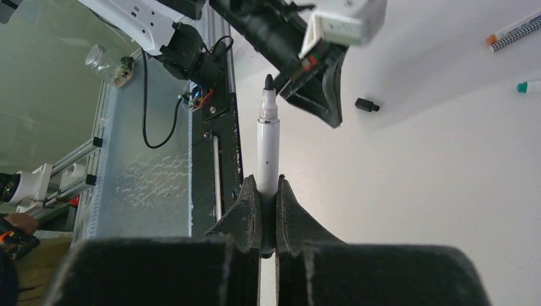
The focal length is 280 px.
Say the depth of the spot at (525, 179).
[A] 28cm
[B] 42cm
A
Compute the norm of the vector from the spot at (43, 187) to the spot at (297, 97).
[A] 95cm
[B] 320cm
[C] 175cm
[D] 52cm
A
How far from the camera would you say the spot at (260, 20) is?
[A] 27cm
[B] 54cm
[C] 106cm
A
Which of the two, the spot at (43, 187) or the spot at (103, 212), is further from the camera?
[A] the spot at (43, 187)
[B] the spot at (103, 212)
A
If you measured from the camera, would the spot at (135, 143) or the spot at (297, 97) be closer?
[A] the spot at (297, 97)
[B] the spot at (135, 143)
A
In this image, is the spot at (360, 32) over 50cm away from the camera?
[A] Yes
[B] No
B
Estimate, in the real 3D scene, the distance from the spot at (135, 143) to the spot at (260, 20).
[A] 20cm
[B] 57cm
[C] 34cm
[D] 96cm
B
